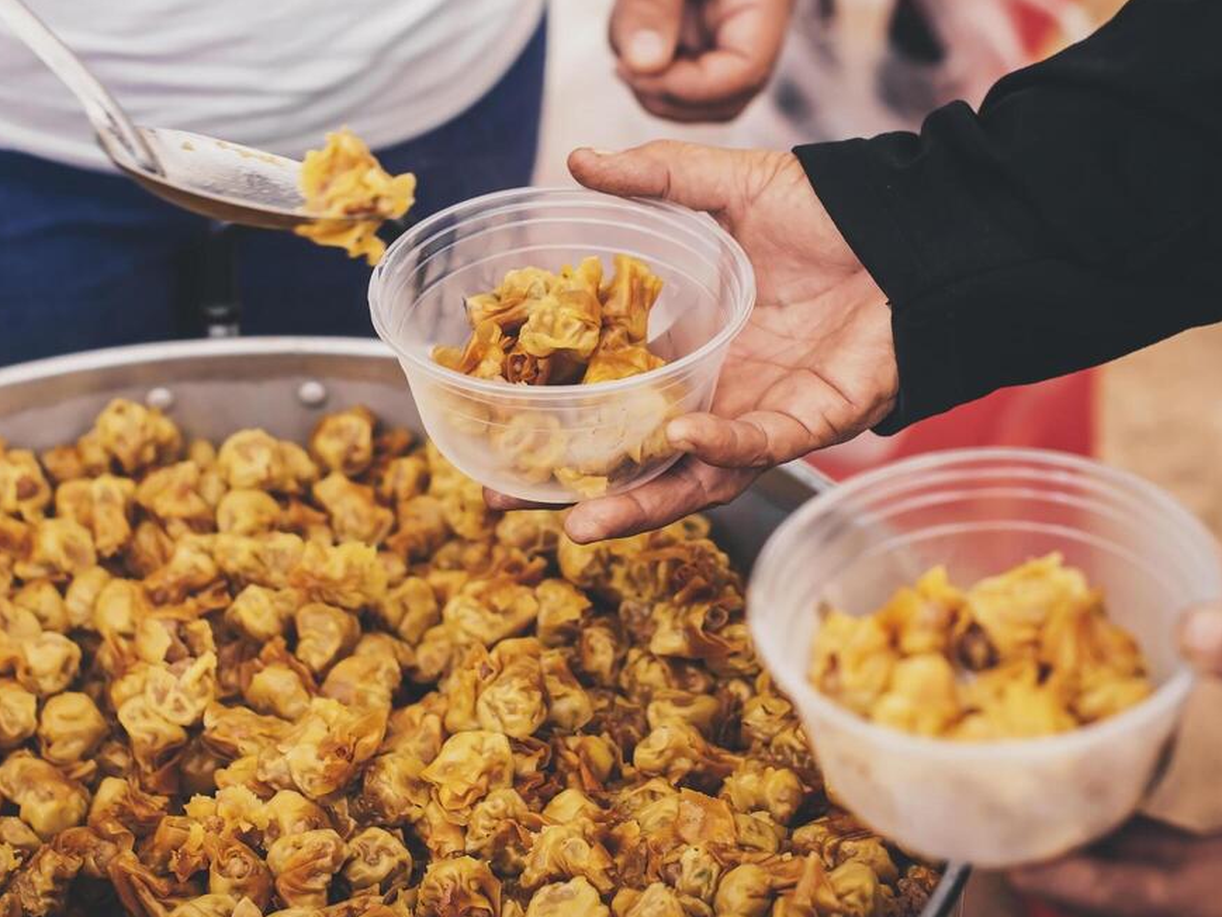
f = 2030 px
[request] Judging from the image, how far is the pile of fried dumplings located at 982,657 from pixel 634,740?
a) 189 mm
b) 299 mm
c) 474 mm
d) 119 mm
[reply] a) 189 mm
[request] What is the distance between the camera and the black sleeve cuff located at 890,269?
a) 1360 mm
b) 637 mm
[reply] b) 637 mm
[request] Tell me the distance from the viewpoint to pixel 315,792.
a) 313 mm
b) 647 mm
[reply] b) 647 mm
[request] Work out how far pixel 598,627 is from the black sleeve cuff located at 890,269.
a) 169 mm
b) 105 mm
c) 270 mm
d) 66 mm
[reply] a) 169 mm
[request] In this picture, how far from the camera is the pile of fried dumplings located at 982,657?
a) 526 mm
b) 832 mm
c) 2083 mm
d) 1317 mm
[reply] a) 526 mm
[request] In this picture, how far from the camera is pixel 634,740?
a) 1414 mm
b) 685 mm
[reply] b) 685 mm
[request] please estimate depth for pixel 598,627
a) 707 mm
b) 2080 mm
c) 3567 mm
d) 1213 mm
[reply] a) 707 mm
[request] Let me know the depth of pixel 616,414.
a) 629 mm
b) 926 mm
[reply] a) 629 mm
